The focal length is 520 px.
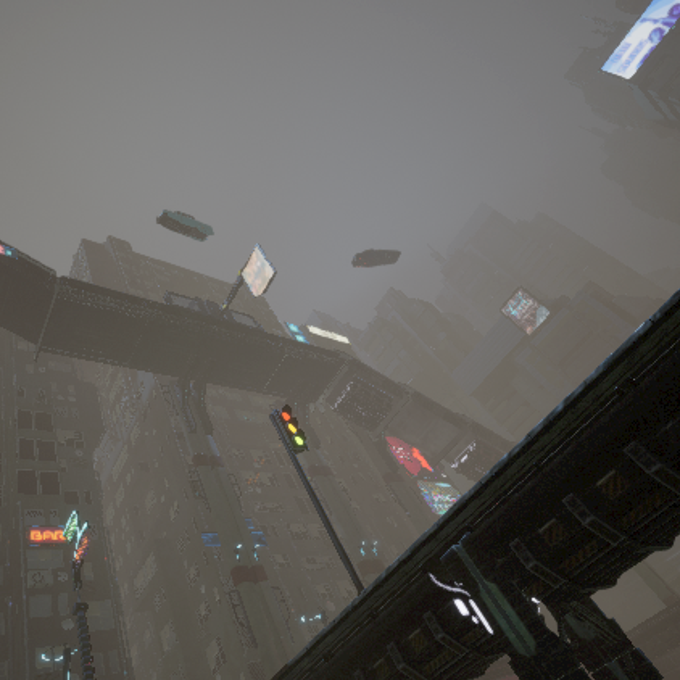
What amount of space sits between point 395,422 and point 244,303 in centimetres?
3737

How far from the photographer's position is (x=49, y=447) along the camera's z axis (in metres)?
34.2

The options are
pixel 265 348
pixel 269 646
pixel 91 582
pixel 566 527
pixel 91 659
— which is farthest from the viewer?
pixel 265 348

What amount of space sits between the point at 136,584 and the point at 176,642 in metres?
8.40

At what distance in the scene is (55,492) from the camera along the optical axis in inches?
1241

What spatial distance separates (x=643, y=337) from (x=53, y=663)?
2920 cm

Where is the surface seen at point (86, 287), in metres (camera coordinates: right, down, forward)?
(-16.36, -3.30, 31.92)

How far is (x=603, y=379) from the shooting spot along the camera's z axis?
917 cm

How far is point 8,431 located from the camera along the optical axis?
1354 inches

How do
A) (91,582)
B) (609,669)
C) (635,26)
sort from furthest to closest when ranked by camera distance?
1. (635,26)
2. (91,582)
3. (609,669)

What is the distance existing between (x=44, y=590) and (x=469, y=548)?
26.2m

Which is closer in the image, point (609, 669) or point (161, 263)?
point (609, 669)

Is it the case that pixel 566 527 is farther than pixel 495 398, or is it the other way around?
pixel 495 398

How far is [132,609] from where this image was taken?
40684 mm

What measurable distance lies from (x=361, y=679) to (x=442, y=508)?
51273 millimetres

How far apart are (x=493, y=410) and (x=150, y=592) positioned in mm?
59897

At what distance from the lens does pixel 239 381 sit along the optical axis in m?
41.8

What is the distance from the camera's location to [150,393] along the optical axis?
4762cm

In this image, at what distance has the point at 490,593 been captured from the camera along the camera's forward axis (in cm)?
1056

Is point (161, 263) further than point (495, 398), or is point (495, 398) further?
point (495, 398)

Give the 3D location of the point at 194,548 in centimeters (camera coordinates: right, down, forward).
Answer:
(-1105, 1578, 3617)

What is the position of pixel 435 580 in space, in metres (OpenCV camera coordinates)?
(2.01, 5.17, 10.77)

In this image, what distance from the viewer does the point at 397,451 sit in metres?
65.3
